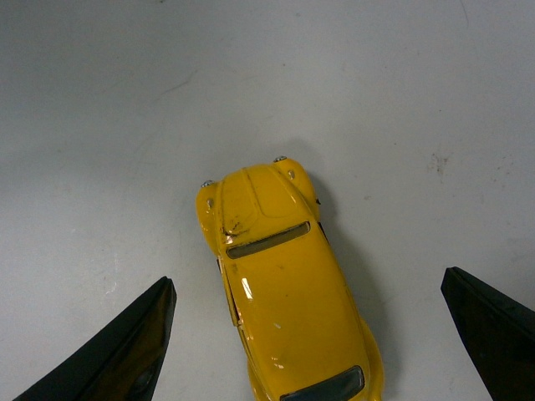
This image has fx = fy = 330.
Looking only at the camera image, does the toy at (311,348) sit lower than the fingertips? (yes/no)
Yes
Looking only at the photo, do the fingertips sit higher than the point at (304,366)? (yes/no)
Yes
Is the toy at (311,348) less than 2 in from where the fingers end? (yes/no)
Yes
